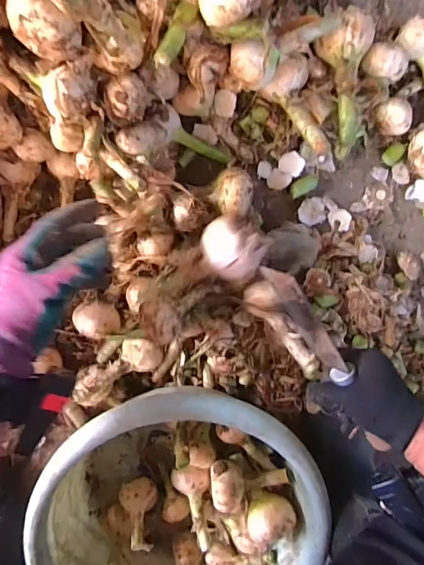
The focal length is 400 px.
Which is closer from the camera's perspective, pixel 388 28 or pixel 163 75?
pixel 163 75

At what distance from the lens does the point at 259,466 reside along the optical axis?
1.682ft

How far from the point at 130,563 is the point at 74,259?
0.463 m

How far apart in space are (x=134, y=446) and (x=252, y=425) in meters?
0.207

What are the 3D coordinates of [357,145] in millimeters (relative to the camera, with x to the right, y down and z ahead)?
(190, -179, 511)

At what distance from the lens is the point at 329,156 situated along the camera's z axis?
0.513 m

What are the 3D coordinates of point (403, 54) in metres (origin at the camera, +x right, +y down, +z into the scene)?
(0.218, -0.260, 0.444)

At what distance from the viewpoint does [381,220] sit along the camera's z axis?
1.723ft

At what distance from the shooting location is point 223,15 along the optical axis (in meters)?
0.335

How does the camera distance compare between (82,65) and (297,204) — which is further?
(297,204)

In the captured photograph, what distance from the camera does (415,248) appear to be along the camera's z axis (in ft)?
1.754

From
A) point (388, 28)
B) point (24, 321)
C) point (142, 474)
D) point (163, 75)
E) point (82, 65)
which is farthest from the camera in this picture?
point (142, 474)

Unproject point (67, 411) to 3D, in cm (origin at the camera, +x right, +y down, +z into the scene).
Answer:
(-19.0, 16.9, 53.3)

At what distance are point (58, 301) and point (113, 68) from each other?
21.6 cm

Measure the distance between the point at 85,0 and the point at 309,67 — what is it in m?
0.266

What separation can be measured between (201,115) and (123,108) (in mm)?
119

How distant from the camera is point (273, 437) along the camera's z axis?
42.2cm

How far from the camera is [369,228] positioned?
0.530 m

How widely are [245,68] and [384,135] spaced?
8.37 inches

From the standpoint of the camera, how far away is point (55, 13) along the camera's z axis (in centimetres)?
30.5

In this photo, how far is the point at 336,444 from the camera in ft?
1.607

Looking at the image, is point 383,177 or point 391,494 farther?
point 383,177

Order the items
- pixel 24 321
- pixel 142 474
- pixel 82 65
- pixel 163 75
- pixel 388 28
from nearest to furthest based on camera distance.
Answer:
pixel 24 321 → pixel 82 65 → pixel 163 75 → pixel 388 28 → pixel 142 474
